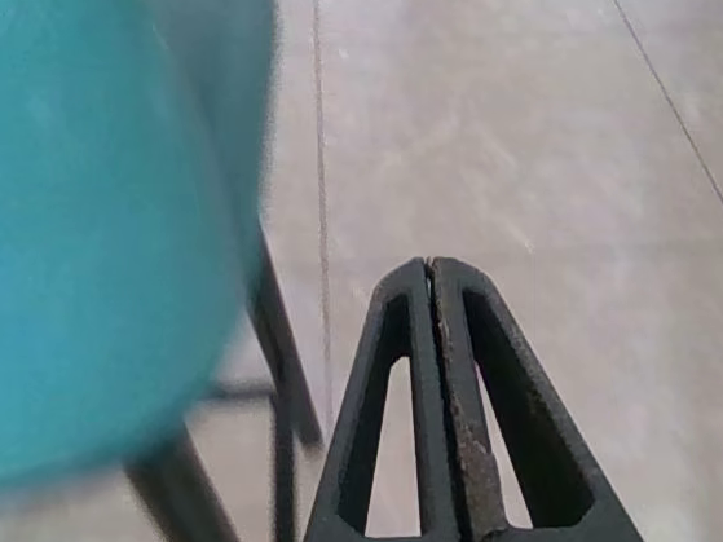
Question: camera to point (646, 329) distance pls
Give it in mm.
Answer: 1093 millimetres.

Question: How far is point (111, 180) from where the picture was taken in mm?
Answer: 262 millimetres.

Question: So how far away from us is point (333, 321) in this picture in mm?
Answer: 1131 millimetres.

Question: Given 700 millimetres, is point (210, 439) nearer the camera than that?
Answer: Nope.

